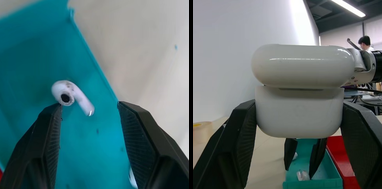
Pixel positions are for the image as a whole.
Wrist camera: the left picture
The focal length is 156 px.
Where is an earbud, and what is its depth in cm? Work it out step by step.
Position in the image: (71, 97)
Edge pixels: (51, 87), (92, 103)
Apparent size = sqrt((92 - 51)**2 + (103 - 87)**2) = 44 px
True size ~ 3.1 cm
Distance = focal length * true size / apparent size = 156 * 3.1 / 44 = 11.0 cm
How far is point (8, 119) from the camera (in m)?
0.110
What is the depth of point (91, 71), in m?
0.119
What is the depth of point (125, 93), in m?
0.131
